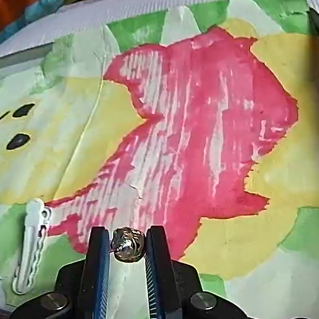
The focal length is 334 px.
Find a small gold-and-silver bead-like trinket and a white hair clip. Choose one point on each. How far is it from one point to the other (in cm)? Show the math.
Small gold-and-silver bead-like trinket: at (127, 245), depth ≈ 11.7 cm
White hair clip: at (29, 248), depth ≈ 17.4 cm
Difference across the image ≈ 5.6 cm
Depth difference = 17.4 - 11.7 = 5.7 cm
Straight-line distance = √(difference across the image² + depth difference²) = √(5.6² + 5.7²) = 8.0 cm
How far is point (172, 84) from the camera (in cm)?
24.8
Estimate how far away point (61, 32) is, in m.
0.353
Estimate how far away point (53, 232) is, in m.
0.184
